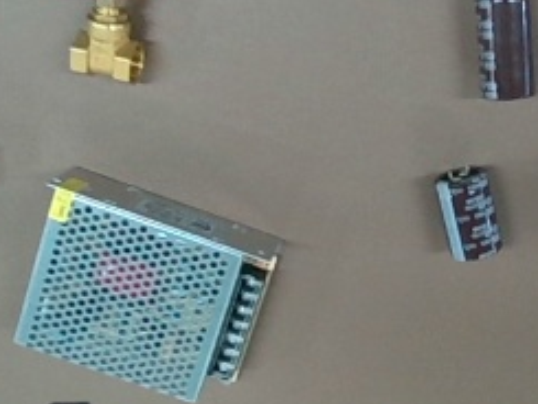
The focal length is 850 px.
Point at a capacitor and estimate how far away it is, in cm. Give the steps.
Position in the image: (466, 198)
Edges: (459, 170), (479, 258)
Size in pixels = √((479 − 459)² + (258 − 170)²) = 90 px
Real size ≈ 5.0 cm
Distance from the camera = focal length × real size / size in pixels = 850 × 5.0 / 90 = 47.2 cm
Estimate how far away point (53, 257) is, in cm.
47.1
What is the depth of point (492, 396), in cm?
52.1
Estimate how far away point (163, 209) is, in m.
0.484
